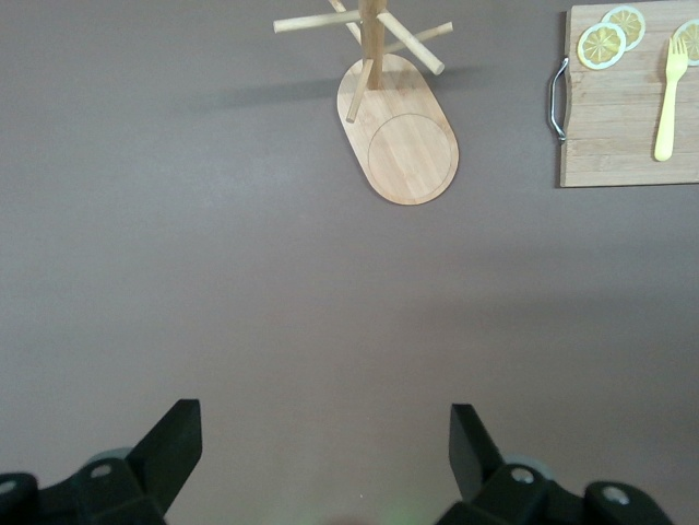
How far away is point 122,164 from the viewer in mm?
635

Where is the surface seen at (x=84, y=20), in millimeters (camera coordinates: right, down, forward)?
(-388, -357, 607)

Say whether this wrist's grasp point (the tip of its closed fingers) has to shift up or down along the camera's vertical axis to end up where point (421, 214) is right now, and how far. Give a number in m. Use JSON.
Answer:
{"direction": "up", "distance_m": 0.139}

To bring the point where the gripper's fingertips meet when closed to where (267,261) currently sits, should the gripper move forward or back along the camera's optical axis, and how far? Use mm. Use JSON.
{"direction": "forward", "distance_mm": 483}

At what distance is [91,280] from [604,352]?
0.808 meters

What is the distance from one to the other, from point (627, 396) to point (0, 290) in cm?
100.5

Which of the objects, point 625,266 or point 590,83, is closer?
point 590,83

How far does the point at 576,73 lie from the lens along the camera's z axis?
57.6cm

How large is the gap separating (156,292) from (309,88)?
15.35 inches

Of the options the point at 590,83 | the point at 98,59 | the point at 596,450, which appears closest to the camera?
the point at 590,83

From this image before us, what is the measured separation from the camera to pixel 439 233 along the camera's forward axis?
2.067 feet

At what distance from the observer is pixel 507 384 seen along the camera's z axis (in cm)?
65.9

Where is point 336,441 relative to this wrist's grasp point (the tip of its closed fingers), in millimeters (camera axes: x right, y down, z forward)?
(-16, 220, 522)

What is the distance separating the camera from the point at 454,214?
62.5 cm

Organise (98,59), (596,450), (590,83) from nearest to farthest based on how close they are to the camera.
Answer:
(590,83), (98,59), (596,450)

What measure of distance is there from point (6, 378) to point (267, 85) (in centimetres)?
63.9

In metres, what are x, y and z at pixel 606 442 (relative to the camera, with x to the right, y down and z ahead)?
(0.403, 0.278, 0.666)

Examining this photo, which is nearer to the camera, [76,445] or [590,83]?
[590,83]

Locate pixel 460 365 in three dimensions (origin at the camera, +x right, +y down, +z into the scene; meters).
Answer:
(0.167, 0.153, 0.658)

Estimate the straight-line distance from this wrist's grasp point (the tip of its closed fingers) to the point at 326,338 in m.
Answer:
0.500

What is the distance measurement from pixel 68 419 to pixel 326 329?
1.520ft

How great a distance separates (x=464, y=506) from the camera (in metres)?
0.087

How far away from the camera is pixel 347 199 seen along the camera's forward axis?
0.629 metres

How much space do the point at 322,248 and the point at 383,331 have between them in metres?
0.159

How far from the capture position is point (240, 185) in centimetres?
63.2

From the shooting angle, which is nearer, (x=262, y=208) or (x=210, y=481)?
(x=262, y=208)

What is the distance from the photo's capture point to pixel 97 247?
656 mm
